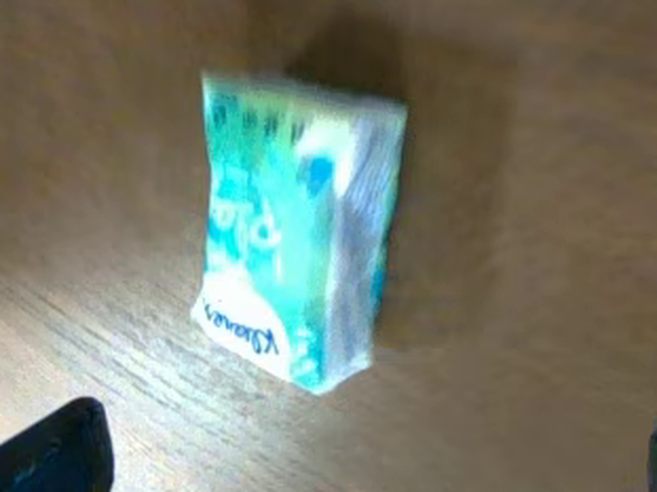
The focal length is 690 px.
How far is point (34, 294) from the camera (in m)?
0.296
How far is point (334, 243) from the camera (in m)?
0.157
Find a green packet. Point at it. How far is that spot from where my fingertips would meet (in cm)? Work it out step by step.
Where the fingertips would meet: at (375, 437), depth ≈ 9.5 cm
Green packet: at (305, 142), depth ≈ 15.6 cm
Ahead = object depth − fingertip depth = 15.6 − 9.5 = 6.1 cm
Right of the fingertips ≈ -1.6 cm
Down from the fingertips ≈ -4.5 cm
Total distance = √(ahead² + right² + down²) = √(6.1² + (-1.6)² + (-4.5)²) = 7.7 cm
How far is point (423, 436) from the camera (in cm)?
19.2
